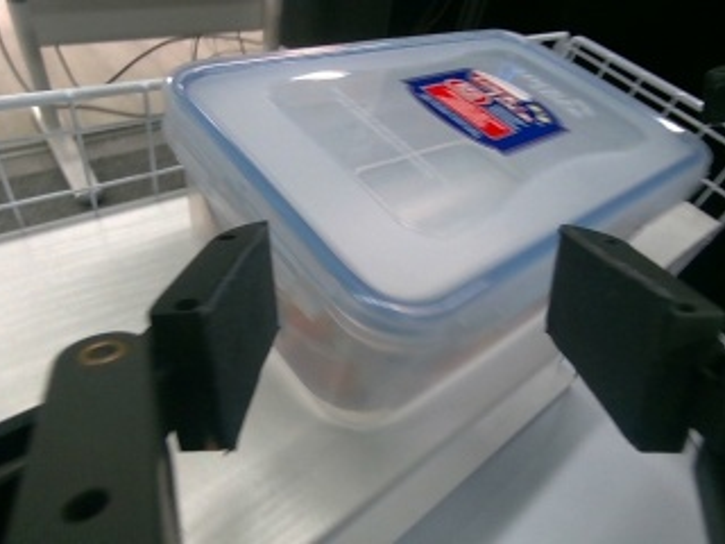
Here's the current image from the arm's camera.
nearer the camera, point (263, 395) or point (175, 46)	point (263, 395)
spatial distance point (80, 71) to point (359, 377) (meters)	2.048
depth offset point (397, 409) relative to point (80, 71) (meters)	-1.603
